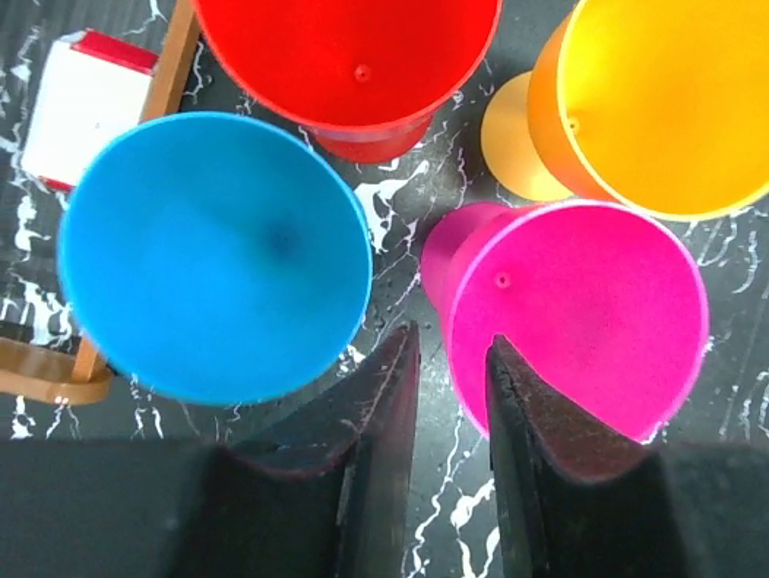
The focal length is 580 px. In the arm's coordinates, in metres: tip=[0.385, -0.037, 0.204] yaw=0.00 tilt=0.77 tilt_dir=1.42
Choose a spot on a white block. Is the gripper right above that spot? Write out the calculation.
White block: pixel (88, 100)
Where the gripper would land: (409, 271)
Gap right in the picture ~ -0.159 m
Gap up in the picture ~ 0.088 m
Picture right, in the arm's axes = (cos(yaw), sin(yaw)) = (cos(0.00), sin(0.00)) = (1.000, 0.000)
Picture up, in the arm's axes = (-sin(yaw), cos(yaw)) = (0.000, 1.000)
Move = gap right * picture right + gap up * picture up = -0.159 * (1.000, 0.000) + 0.088 * (0.000, 1.000) = (-0.159, 0.088) m
Target = tip + move = (0.385, -0.037) + (-0.159, 0.088) = (0.226, 0.051) m
Length of the move = sqrt((-0.159)**2 + 0.088**2) = 0.182 m
Lined up (within 0.02 m)? 0.182 >= 0.02, so no
